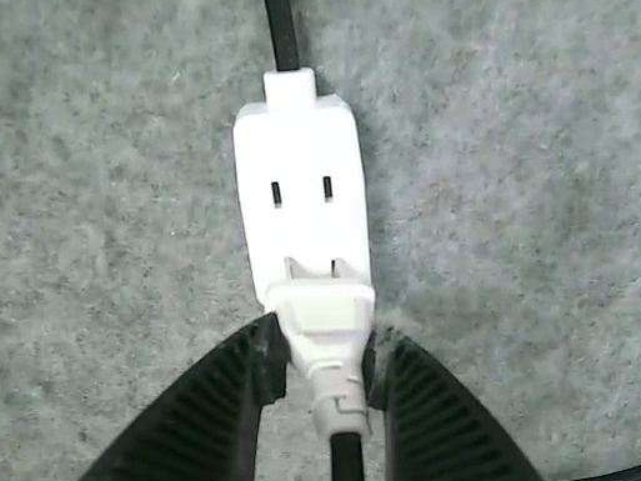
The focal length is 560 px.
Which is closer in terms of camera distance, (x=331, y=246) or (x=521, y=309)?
(x=331, y=246)

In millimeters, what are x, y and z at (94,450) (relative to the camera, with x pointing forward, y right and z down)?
(187, -72, 68)

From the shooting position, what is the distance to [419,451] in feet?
0.295

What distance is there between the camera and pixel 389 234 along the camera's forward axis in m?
0.159

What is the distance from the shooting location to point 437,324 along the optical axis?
17.1cm

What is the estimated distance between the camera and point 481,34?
13.8cm

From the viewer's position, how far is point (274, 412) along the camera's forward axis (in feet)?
0.604

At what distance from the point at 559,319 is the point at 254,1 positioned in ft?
0.416

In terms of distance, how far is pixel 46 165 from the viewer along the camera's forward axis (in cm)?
15.0

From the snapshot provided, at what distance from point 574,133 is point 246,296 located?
102 millimetres

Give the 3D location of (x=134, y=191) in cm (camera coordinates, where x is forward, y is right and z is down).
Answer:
(15.3, -4.9, -1.3)

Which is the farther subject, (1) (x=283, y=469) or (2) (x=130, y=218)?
(1) (x=283, y=469)

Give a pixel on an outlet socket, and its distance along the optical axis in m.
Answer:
[300, 184], 0.134 m

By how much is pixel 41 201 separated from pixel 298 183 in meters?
0.070

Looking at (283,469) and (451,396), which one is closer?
(451,396)

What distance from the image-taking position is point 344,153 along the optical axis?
13.1 centimetres

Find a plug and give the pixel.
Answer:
[320, 312]

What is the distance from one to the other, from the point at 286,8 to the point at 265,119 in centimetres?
2.4

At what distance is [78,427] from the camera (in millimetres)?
183
